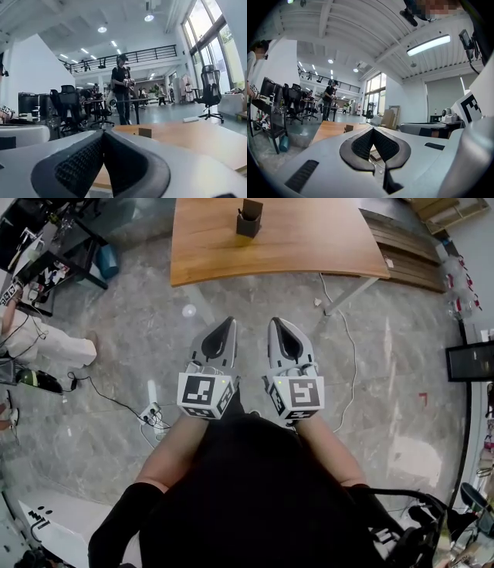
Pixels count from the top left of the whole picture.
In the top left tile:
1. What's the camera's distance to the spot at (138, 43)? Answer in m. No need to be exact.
6.24 m.
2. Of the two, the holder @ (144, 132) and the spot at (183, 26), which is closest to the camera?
The holder @ (144, 132).
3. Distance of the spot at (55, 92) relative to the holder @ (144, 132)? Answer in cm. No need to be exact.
259 cm.
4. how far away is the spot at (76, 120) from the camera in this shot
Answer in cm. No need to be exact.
218 cm.
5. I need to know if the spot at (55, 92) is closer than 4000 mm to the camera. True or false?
True.
